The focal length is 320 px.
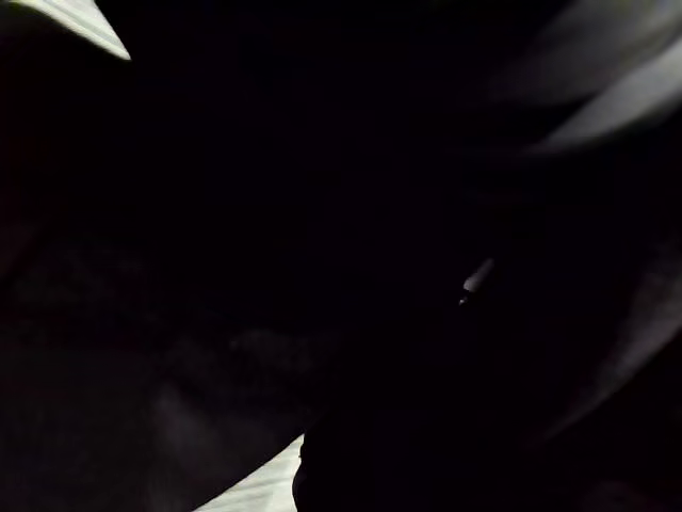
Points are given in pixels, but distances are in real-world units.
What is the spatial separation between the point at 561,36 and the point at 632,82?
0.015 meters

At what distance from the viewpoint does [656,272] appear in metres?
0.069

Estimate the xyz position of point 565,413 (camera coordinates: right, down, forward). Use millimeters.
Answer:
(41, 28, 61)

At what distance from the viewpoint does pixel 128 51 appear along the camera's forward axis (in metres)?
0.077

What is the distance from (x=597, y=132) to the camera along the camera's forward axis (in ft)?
0.166

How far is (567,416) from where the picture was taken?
61mm

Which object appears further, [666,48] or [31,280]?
[31,280]

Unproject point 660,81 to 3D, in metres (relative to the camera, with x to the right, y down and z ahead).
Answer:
(0.043, -0.025, 0.043)

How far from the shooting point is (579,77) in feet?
0.141

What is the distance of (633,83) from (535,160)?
16 millimetres

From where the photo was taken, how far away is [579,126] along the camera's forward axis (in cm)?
5.0

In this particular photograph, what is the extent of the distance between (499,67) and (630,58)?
0.053 feet

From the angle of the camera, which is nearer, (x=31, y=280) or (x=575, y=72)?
(x=575, y=72)

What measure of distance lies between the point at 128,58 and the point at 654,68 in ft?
0.366

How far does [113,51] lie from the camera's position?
0.094m

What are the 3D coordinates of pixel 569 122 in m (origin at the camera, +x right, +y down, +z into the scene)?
(0.034, -0.022, 0.049)

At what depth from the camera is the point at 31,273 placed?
93mm

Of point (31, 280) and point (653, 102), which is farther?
point (31, 280)

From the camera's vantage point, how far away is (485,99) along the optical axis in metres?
0.049
